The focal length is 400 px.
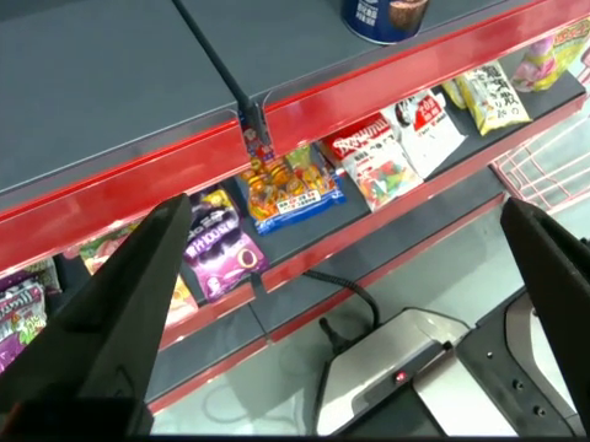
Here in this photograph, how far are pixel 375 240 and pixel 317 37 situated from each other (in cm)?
89.5

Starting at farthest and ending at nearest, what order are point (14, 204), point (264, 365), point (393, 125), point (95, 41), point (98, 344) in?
point (264, 365) > point (393, 125) > point (95, 41) > point (14, 204) > point (98, 344)

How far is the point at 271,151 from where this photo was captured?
30.2 centimetres

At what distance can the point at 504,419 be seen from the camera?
309 mm

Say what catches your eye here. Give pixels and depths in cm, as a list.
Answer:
- snack packets (295,184): 69.2 cm

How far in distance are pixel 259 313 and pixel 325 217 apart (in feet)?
1.428

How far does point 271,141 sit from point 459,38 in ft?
0.600

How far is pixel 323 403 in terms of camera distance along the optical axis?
0.881 m

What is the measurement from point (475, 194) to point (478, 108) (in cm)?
50.1

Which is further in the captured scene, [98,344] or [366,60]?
[366,60]

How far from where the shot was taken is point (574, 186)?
1.392m

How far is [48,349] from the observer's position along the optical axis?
0.248 feet

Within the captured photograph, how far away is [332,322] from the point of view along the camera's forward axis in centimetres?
116.5

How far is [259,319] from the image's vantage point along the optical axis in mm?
1030

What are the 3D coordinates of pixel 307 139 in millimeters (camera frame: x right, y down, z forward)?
(10, -62, 306)

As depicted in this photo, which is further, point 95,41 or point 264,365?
point 264,365

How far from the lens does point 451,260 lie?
1.306 m

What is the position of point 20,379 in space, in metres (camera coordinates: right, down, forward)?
(-0.046, 0.027, 0.070)
